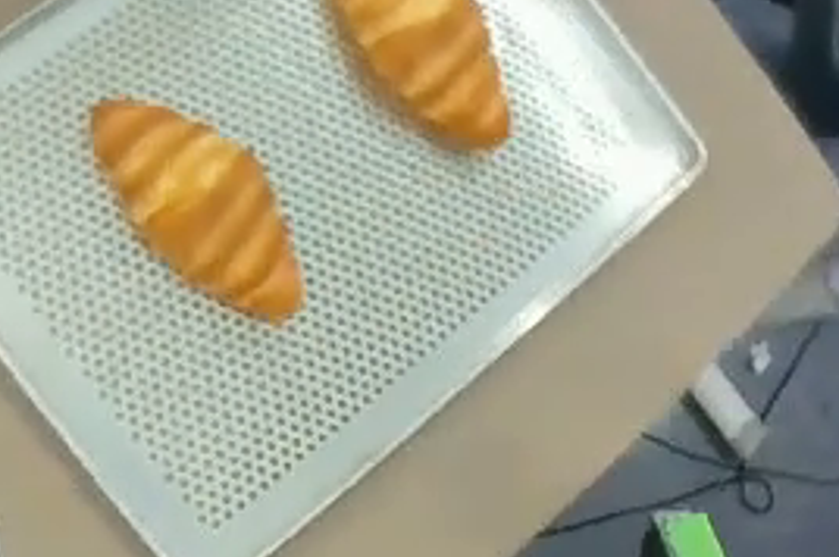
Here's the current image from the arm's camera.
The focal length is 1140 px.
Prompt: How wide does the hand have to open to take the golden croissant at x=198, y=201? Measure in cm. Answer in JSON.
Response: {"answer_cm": 6.8}

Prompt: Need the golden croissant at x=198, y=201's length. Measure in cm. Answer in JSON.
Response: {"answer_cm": 13.7}

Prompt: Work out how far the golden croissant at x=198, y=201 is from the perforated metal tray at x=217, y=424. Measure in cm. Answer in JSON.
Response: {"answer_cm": 12.2}

